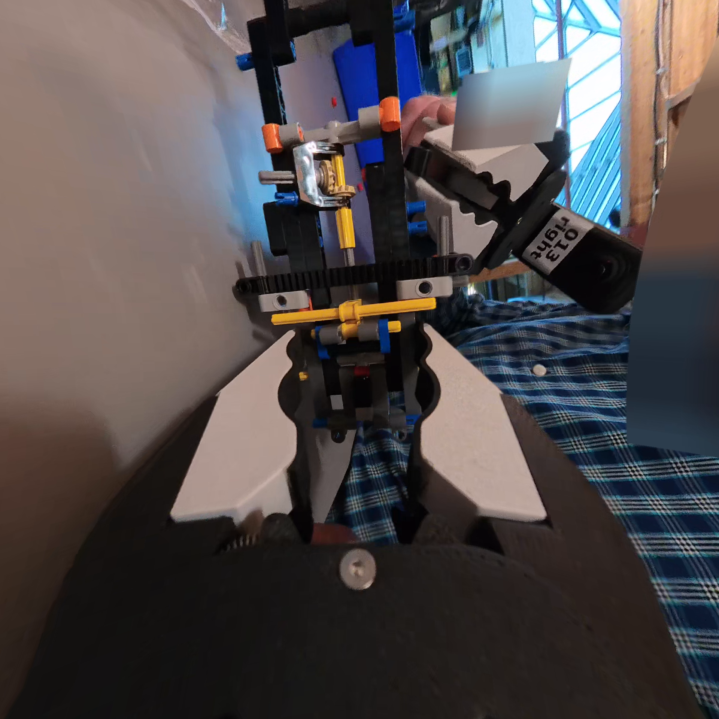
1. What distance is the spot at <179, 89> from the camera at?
0.129 m
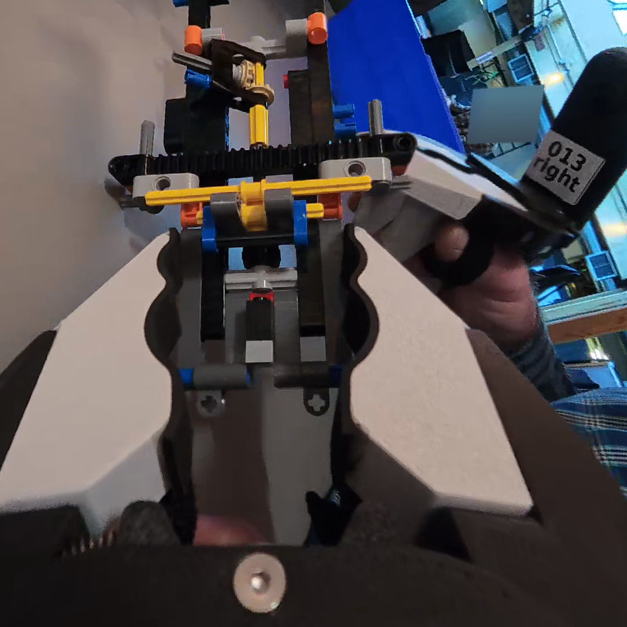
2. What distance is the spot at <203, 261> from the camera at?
0.137 m
